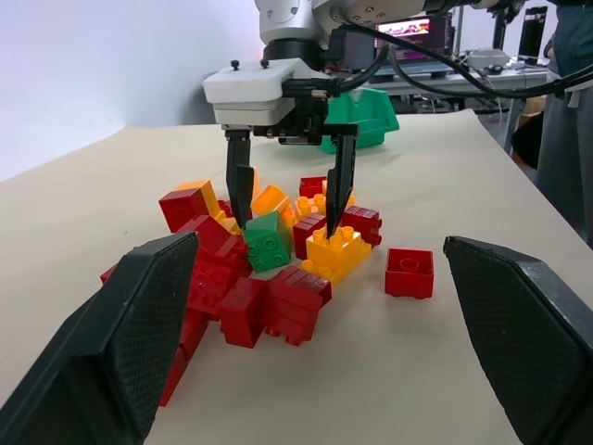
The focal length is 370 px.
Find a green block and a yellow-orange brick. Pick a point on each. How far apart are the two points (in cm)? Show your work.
Green block: pixel (269, 243), depth ~ 27.9 cm
Yellow-orange brick: pixel (336, 252), depth ~ 26.1 cm
Difference in the image plane ~ 5.0 cm
Depth difference = 27.9 - 26.1 = 1.8 cm
Total distance = sqrt(difference in the image plane**2 + depth difference**2) = sqrt(5.0**2 + 1.8**2) = 5.3 cm
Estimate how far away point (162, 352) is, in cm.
7.6
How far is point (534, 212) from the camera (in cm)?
35.1
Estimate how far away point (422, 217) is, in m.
0.361
